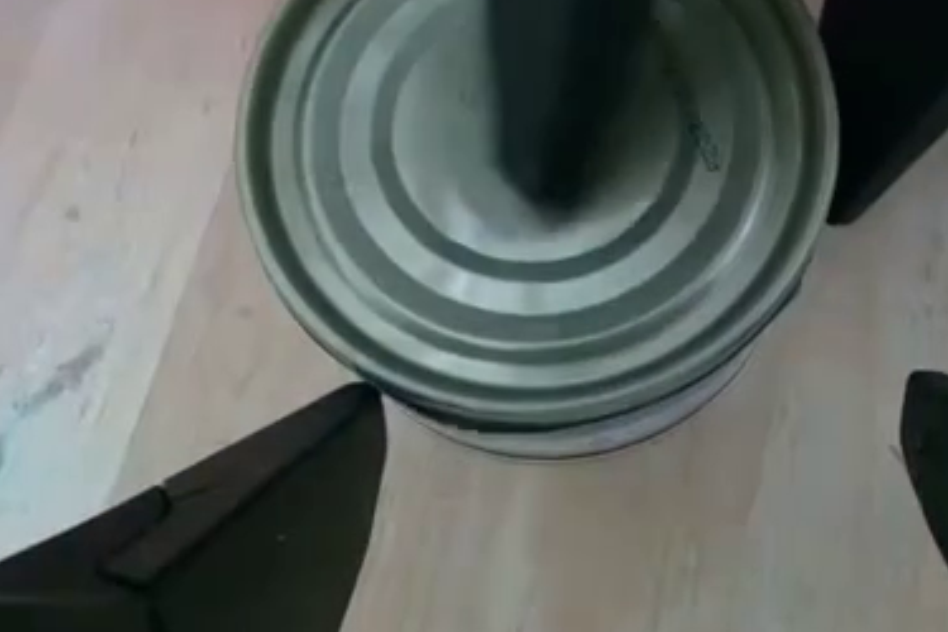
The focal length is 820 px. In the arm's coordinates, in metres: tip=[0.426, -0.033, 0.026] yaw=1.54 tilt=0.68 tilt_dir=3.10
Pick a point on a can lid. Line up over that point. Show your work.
Can lid: pixel (527, 317)
Where the gripper would land: (641, 404)
Offset right in the picture ≈ -0.014 m
Offset up in the picture ≈ 0.003 m
Picture right, in the arm's axes = (cos(yaw), sin(yaw)) = (cos(1.54), sin(1.54)) = (0.031, 1.000)
Picture up, in the arm's axes = (-sin(yaw), cos(yaw)) = (-1.000, 0.031)
Move = offset right · picture right + offset up · picture up = -0.014 · (0.031, 1.000) + 0.003 · (-1.000, 0.031) = (-0.003, -0.014) m
Target = tip + move = (0.426, -0.033) + (-0.003, -0.014) = (0.423, -0.047) m
Length of the move = √((-0.003)² + (-0.014)²) = 0.014 m
Already lined up (within 0.02 m)? 0.014 < 0.02, so yes
